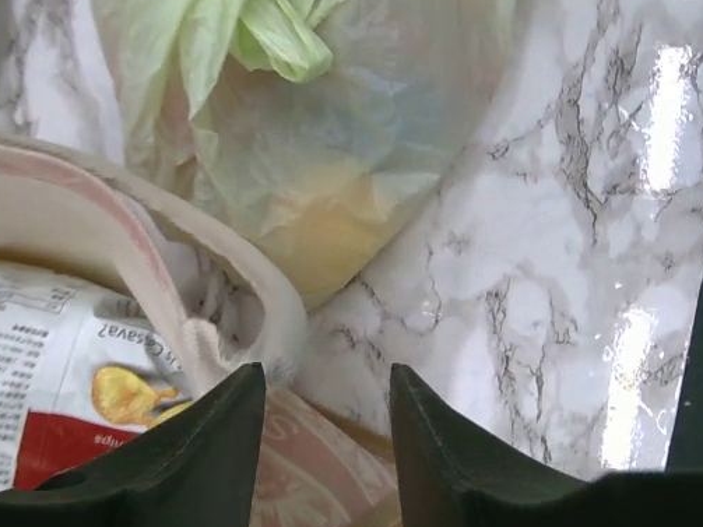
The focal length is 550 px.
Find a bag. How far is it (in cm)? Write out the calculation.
Location: (301, 98)
Endpoints: (126, 136), (470, 136)
Size in the image = 470 - 126 = 344 px
Real size: about 18.3 cm
Distance = focal length * real size / size in the image = 550 * 18.3 / 344 = 29.3 cm
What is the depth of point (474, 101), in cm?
29.6
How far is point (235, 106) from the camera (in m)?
0.26
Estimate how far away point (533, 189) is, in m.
0.33
